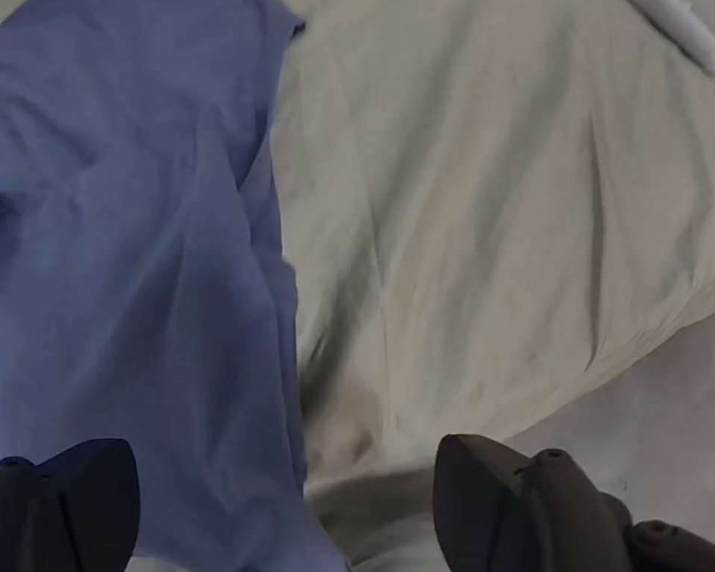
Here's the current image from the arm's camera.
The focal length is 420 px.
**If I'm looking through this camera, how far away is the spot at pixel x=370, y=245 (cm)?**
18.2

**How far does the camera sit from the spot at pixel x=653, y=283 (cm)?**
17.8

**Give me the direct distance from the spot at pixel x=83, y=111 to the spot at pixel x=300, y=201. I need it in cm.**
17.0

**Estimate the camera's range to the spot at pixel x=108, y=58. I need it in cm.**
24.1

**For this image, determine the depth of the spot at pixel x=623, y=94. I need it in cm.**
22.3

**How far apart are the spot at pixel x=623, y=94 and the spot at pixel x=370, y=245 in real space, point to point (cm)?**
20.1

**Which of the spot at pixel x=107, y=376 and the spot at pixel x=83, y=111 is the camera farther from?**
spot at pixel x=83, y=111

